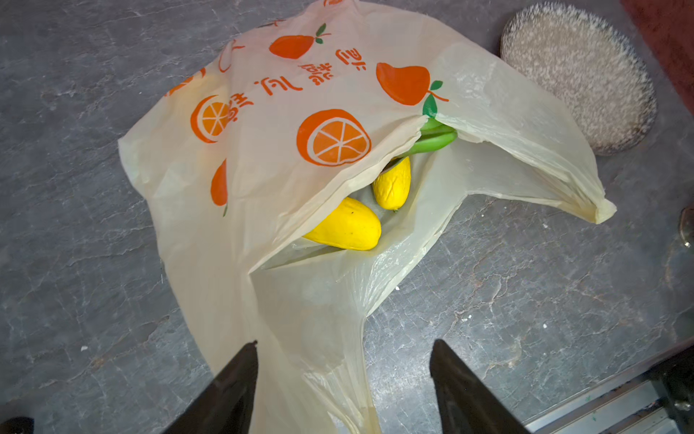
Relative to the plastic bag located at (280, 130), is the gripper on the right or the left in this photo?

Right.

The plastic bag located at (280, 130) stays put; if you carried the yellow fruit located at (391, 184) there, would you move it right or left across the image?

Left.

Does moving the yellow fruit located at (391, 184) to where the plastic bag located at (280, 130) is mean moving it farther from the camera or closer to the camera?

Closer.

